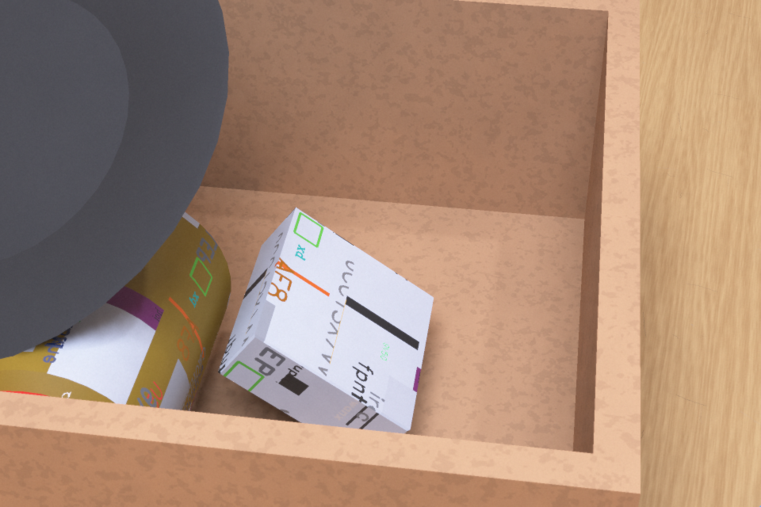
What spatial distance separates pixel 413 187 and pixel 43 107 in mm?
217

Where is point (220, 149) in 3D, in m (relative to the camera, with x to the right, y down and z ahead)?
(-0.081, -0.053, 0.699)

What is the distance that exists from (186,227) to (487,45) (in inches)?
6.78

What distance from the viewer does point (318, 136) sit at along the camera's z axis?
2.248 feet

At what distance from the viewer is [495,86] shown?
0.653 metres

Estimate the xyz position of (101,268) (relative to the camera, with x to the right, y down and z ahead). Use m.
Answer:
(-0.100, 0.005, 0.495)

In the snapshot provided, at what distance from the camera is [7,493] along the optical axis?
1.438ft

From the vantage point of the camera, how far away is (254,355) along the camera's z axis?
53.3 centimetres

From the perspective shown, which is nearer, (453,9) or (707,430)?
(707,430)

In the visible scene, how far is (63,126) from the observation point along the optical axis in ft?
1.749

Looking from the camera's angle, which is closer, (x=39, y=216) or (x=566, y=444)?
(x=39, y=216)

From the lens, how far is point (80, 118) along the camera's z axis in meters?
0.532

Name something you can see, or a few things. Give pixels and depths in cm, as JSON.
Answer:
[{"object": "box", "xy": [329, 332], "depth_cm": 55.4}]

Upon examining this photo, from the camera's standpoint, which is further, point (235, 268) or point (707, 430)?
point (235, 268)

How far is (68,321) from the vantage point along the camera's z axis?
0.488 m

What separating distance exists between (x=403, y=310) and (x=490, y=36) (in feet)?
0.452

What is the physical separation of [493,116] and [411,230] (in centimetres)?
7.1

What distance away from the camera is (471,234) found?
683mm
